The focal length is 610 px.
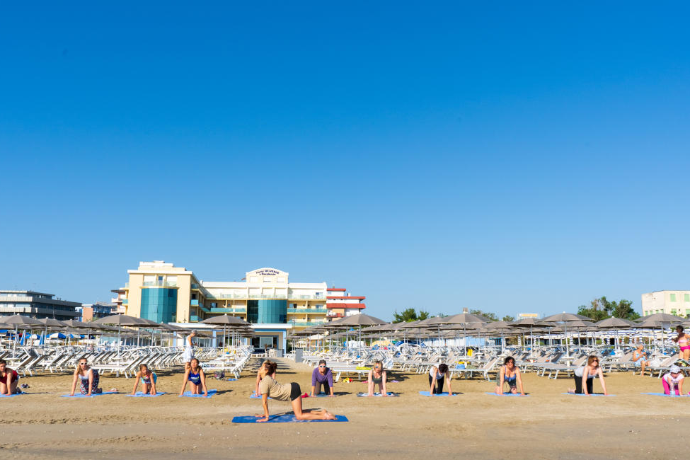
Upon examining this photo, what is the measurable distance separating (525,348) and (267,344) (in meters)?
38.7

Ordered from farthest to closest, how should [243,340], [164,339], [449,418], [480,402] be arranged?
[243,340] → [164,339] → [480,402] → [449,418]

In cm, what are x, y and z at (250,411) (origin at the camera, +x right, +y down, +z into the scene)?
(-156, 301, 1009)

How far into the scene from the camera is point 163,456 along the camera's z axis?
621 cm

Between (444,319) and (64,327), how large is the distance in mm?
14377

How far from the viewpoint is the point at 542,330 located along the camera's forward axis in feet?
86.2

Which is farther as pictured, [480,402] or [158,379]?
[158,379]

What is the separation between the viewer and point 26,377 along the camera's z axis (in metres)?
18.1

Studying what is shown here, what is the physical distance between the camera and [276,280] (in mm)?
71475

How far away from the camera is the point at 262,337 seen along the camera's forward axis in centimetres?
6656

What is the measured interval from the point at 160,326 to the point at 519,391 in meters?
16.9

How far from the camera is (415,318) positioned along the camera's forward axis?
173 feet

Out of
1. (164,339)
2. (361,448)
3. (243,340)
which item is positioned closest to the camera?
(361,448)

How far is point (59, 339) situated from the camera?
45.7 metres

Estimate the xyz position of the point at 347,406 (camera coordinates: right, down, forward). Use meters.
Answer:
(0.03, 3.16, 10.95)

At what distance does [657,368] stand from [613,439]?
12491 millimetres

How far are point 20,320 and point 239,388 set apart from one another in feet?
43.3

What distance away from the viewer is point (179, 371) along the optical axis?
2188 cm

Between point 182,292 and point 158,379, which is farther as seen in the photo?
point 182,292

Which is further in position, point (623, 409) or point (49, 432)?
point (623, 409)

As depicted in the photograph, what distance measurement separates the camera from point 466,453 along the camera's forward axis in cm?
644

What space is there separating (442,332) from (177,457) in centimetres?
2121

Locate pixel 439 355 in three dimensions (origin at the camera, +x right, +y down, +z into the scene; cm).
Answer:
(328, 439, 2142)
